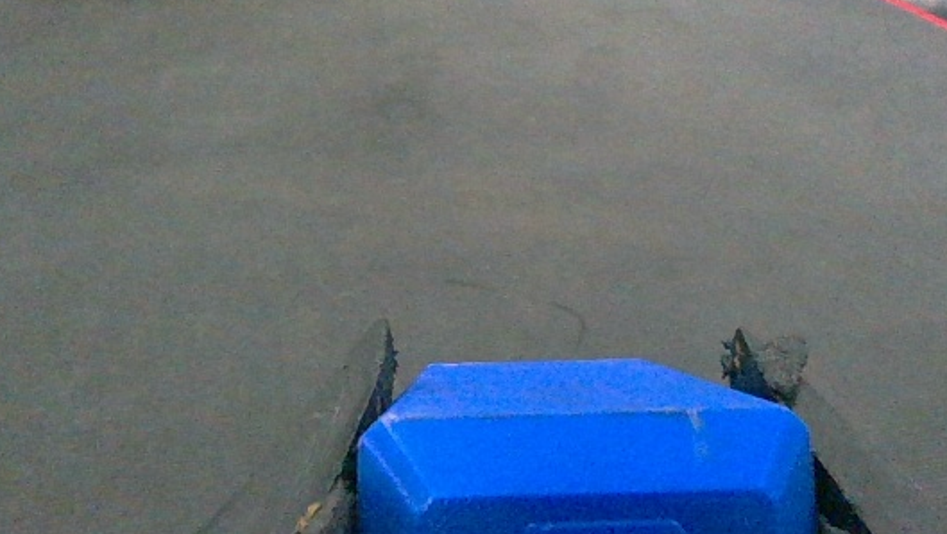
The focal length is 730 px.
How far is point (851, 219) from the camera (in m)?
0.547
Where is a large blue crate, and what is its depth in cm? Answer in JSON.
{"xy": [518, 484], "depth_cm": 6.3}
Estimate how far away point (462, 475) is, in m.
0.064
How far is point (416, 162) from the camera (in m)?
0.600
